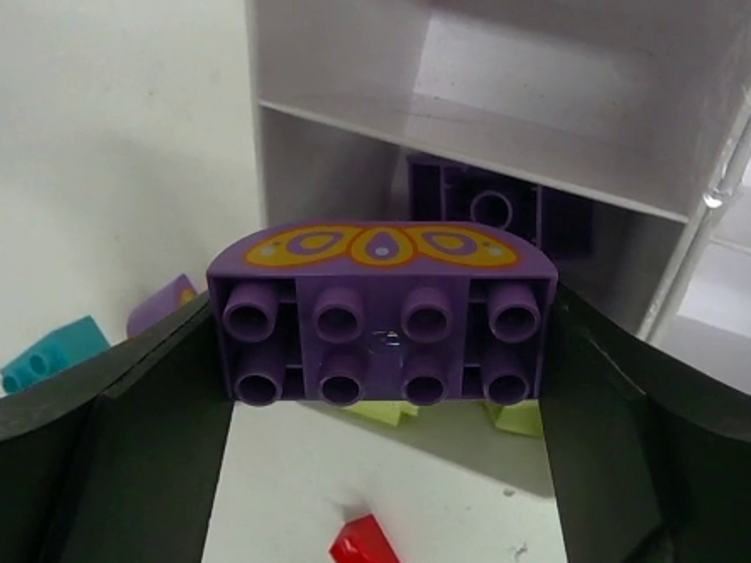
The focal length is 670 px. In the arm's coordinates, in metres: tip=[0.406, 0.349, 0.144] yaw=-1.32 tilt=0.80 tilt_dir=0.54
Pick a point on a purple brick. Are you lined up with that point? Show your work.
Purple brick: pixel (342, 313)
Spot straight below the gripper: (387, 293)
Offset right in the picture ≈ 0.000 m
Offset up in the picture ≈ 0.003 m
Picture right, in the arm's axes = (cos(yaw), sin(yaw)) = (cos(-1.32), sin(-1.32)) = (0.248, -0.969)
Picture up, in the arm's axes = (-sin(yaw), cos(yaw)) = (0.969, 0.248)
Move = offset right * picture right + offset up * picture up = 0.000 * (0.248, -0.969) + 0.003 * (0.969, 0.248) = (0.003, 0.001) m
Goal = tip + move = (0.406, 0.349) + (0.003, 0.001) = (0.409, 0.350) m
Distance to move = sqrt(0.003^2 + 0.001^2) = 0.003 m
Lined up (within 0.02 m)? 0.003 < 0.02, so yes
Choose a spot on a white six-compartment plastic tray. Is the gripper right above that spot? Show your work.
White six-compartment plastic tray: pixel (564, 43)
Spot straight below the gripper: (387, 293)
Offset right in the picture ≈ 0.030 m
Offset up in the picture ≈ 0.066 m
Picture right, in the arm's axes = (cos(yaw), sin(yaw)) = (cos(-1.32), sin(-1.32)) = (0.248, -0.969)
Picture up, in the arm's axes = (-sin(yaw), cos(yaw)) = (0.969, 0.248)
Move = offset right * picture right + offset up * picture up = 0.030 * (0.248, -0.969) + 0.066 * (0.969, 0.248) = (0.071, -0.013) m
Goal = tip + move = (0.406, 0.349) + (0.071, -0.013) = (0.477, 0.336) m
Distance to move = sqrt(0.071^2 + (-0.013)^2) = 0.072 m
Lined up (within 0.02 m)? 0.072 >= 0.02, so no
